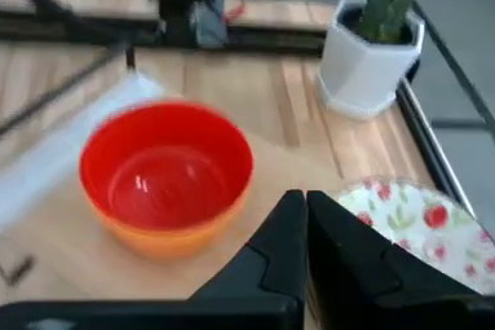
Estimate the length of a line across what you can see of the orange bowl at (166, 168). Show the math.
True size: about 11.8 cm
Opposite edges: (110, 230), (223, 116)
Size in the image = sqrt((223 - 110)^2 + (230 - 116)^2) = 161 px
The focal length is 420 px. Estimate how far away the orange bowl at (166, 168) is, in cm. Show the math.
Distance from the camera = focal length * true size / size in the image = 420 * 11.8 / 161 = 30.8 cm
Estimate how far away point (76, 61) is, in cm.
64.2
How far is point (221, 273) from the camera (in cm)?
6.5
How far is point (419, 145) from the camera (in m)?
0.647
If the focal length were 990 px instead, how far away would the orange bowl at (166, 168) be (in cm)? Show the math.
Distance from the camera = focal length * true size / size in the image = 990 * 11.8 / 161 = 72.6 cm
